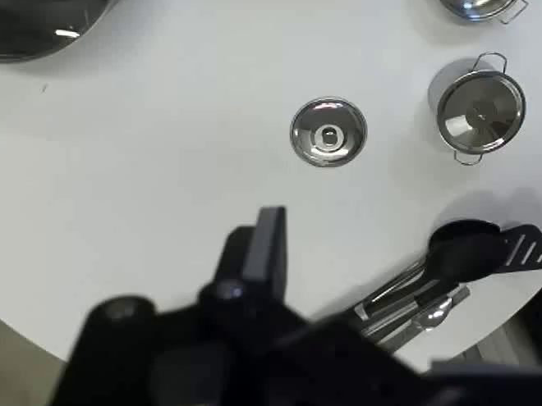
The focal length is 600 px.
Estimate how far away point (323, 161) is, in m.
0.742
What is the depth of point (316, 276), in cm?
82.5
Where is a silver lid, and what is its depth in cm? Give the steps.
Position in the image: (329, 129)
Edge pixels: (291, 132), (366, 132)
Size in the image = 366 − 291 = 75 px
Real size ≈ 9.1 cm
Distance from the camera = focal length × real size ÷ size in the image = 600 × 9.1 ÷ 75 = 72.8 cm
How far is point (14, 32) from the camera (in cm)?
59.1
